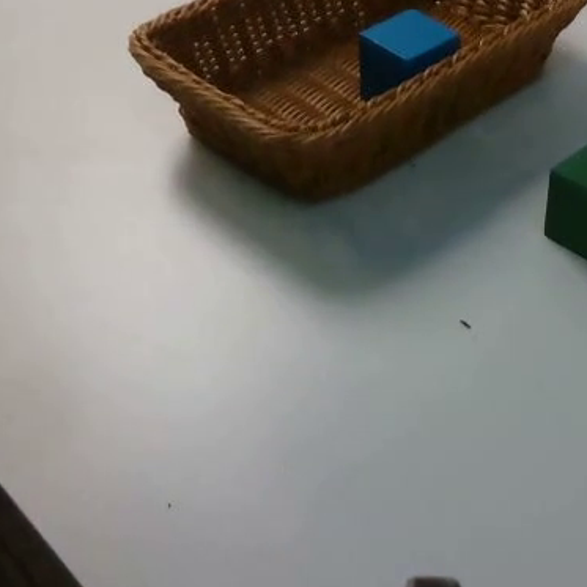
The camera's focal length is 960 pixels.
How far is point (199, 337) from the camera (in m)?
0.552
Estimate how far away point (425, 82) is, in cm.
59.9
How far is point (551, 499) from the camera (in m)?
0.472
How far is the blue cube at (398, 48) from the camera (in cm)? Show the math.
Real size ≈ 6.3 cm
Opposite edges: (361, 67), (446, 25)
Size in the image = sqrt((446 - 361)^2 + (67 - 25)^2) = 95 px
Distance = focal length * real size / size in the image = 960 * 6.3 / 95 = 63.7 cm
